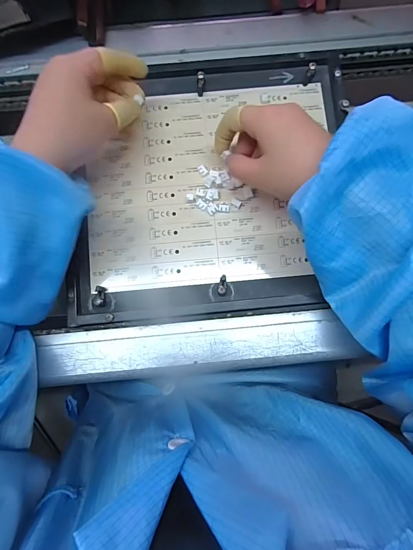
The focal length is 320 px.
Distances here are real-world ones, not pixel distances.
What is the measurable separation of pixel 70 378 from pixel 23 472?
0.263 ft

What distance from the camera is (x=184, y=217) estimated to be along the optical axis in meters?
0.338

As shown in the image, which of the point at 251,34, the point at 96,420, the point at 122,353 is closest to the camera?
the point at 122,353

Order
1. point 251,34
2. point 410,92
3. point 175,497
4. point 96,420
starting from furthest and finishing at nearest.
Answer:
1. point 410,92
2. point 96,420
3. point 251,34
4. point 175,497

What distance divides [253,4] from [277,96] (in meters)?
0.116

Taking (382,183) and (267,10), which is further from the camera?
(267,10)

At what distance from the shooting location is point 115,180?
341 mm

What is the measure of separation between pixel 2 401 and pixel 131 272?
152 millimetres

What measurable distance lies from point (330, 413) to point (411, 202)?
19.1 cm

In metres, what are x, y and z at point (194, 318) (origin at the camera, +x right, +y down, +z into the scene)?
(-0.012, 0.043, 0.324)

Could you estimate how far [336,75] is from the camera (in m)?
0.347

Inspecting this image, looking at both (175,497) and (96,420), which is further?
(96,420)

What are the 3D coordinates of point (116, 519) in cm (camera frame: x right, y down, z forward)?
(-5.6, 15.2, 20.0)

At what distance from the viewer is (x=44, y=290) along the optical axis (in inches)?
10.81

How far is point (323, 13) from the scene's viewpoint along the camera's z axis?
1.180 ft

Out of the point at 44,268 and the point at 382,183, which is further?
the point at 44,268

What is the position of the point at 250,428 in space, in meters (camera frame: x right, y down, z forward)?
(0.041, 0.145, 0.304)

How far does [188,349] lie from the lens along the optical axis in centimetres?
30.9

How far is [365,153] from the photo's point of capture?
0.216 m

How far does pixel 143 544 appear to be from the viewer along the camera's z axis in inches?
7.38

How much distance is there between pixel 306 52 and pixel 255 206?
178mm

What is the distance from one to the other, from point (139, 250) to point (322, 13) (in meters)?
0.334

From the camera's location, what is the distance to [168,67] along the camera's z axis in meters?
0.354
